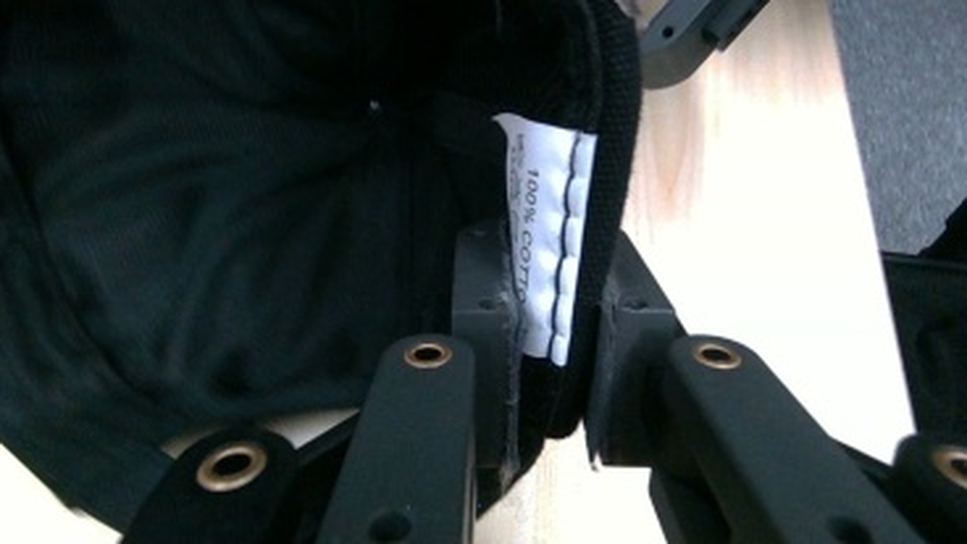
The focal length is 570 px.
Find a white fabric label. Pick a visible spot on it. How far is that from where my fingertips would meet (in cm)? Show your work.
Where the fingertips would meet: pixel (535, 266), depth ≈ 11.4 cm
White fabric label: pixel (550, 161), depth ≈ 7.8 cm
Ahead = object depth - fingertip depth = 7.8 - 11.4 = -3.6 cm
Right of the fingertips ≈ -0.1 cm
Down from the fingertips ≈ -1.7 cm
Straight-line distance = sqrt(ahead^2 + right^2 + down^2) = sqrt((-3.6)^2 + (-0.1)^2 + (-1.7)^2) = 4.0 cm
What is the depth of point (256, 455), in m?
0.06
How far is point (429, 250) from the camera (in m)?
0.18
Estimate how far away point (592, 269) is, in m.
0.08
